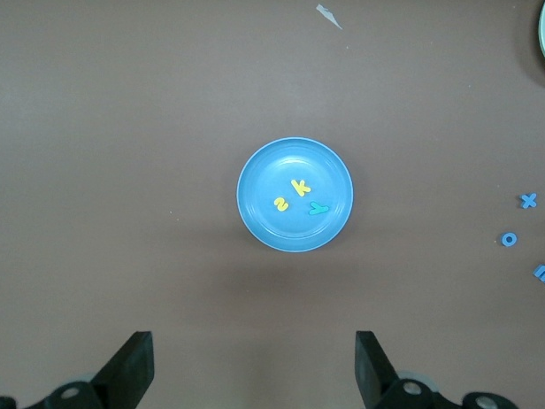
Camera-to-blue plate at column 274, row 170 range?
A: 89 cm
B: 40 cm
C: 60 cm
C
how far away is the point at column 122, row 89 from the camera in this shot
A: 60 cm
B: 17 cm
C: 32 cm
A
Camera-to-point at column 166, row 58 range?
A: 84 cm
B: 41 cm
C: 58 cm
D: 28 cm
C
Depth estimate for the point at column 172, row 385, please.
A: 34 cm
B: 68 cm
B
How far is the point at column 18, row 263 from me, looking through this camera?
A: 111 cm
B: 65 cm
B
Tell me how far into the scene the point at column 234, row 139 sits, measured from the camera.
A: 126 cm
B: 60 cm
B
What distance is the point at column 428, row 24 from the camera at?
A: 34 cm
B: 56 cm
B
